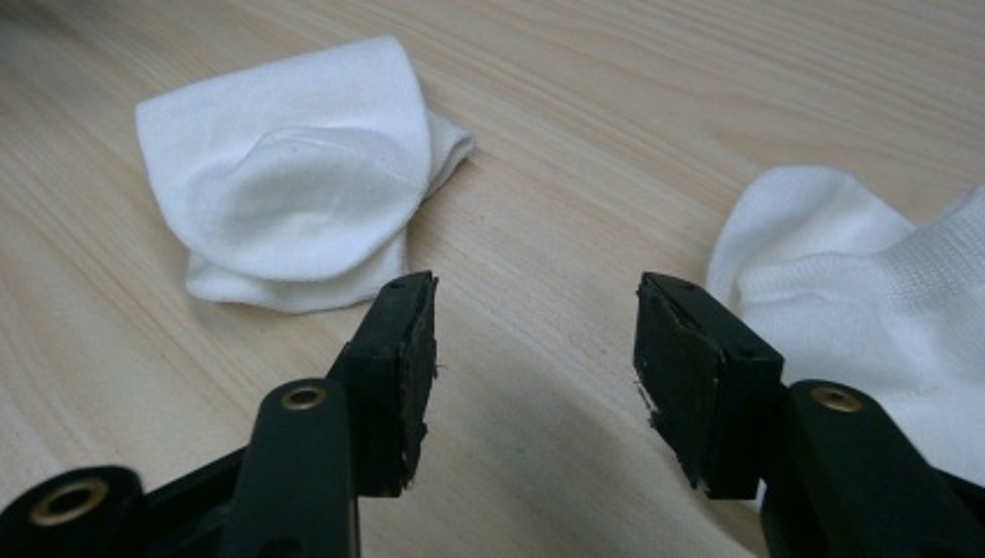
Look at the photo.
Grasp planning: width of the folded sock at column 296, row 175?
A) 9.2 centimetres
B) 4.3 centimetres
A) 9.2 centimetres

